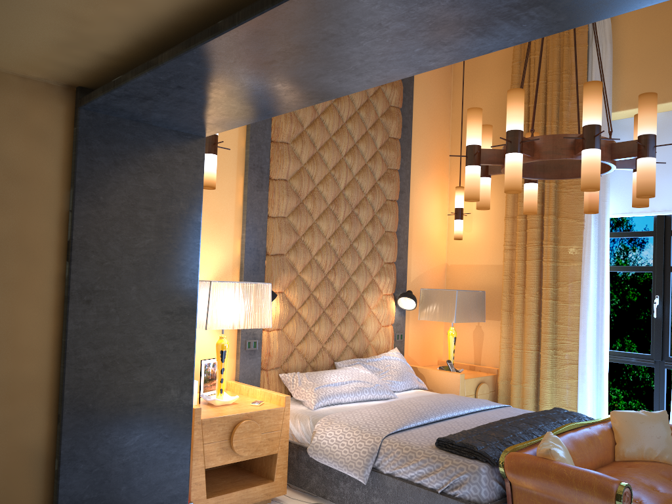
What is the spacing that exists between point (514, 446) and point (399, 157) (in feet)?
10.2

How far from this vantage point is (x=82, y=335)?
236cm

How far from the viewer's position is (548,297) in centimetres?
509

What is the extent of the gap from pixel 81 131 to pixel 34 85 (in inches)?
9.2

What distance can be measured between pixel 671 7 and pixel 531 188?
232cm

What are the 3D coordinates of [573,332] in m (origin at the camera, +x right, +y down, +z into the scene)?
(2.03, 0.58, 4.99)

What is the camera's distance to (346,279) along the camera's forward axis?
16.5 ft

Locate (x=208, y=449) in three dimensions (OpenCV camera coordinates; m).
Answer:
(-0.74, 1.08, 3.39)

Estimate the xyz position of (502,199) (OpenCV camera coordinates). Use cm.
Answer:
(163, -64, 571)

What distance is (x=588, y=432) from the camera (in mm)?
3585

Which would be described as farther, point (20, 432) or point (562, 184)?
point (562, 184)

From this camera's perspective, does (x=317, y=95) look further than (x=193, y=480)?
No

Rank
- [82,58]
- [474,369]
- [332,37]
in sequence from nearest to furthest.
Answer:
[332,37] < [82,58] < [474,369]

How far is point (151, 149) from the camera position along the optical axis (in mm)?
2557

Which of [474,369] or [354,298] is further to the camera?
[474,369]

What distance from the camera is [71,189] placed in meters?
2.35

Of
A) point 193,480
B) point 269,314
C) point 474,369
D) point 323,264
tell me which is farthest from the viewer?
point 474,369

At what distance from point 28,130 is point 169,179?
59cm

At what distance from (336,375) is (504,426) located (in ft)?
4.81

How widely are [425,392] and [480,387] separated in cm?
59

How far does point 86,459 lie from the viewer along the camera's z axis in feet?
7.77

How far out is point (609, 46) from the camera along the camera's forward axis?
4.94 metres

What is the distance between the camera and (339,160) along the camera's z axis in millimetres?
4987
